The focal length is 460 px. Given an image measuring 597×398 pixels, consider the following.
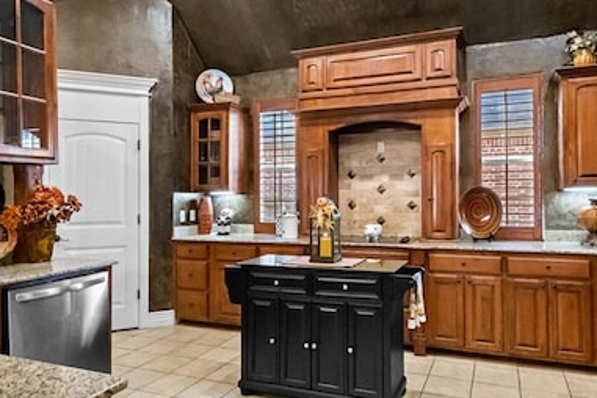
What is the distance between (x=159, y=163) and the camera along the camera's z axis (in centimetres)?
508

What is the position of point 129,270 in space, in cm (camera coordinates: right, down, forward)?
(-173, 73, 491)

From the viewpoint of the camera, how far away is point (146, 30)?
4.95 metres

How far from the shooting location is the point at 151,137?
5.02 meters

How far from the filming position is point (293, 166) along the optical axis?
5276 millimetres

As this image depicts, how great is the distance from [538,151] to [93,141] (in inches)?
169

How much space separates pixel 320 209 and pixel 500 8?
261 centimetres

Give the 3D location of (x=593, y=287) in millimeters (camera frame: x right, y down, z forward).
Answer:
(2257, 677, 3398)

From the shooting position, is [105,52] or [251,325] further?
[105,52]

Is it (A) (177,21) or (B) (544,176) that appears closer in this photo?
(B) (544,176)

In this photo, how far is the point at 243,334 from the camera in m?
3.24

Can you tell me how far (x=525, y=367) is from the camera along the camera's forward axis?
3602 millimetres

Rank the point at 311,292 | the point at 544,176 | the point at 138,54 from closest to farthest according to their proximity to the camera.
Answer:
the point at 311,292, the point at 544,176, the point at 138,54

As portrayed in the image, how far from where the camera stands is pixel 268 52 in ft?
17.1

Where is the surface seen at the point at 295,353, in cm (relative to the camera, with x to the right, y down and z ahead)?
(-1, 102, 306)

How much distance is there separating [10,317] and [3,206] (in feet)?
3.30

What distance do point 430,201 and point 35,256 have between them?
315 cm

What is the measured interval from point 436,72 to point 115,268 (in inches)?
146

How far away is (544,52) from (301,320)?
3.32 metres

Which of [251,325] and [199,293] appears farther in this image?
[199,293]

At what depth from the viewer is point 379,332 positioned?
2821 mm

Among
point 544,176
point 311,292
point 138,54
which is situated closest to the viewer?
point 311,292

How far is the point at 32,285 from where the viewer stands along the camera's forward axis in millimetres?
2791
